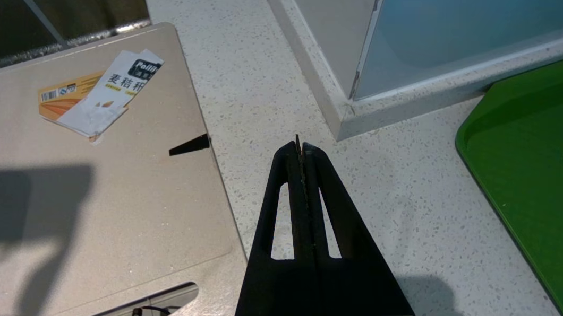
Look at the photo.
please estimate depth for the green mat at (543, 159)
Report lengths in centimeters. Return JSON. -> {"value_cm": 37.0}
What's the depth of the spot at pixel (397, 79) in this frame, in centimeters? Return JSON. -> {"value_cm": 33.8}
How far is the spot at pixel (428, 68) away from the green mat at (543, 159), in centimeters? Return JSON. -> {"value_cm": 16.2}
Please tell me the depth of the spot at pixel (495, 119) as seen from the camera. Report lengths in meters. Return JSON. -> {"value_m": 0.380}
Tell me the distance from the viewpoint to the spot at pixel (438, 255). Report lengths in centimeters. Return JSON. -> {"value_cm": 33.0}
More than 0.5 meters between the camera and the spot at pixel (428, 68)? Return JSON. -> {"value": false}
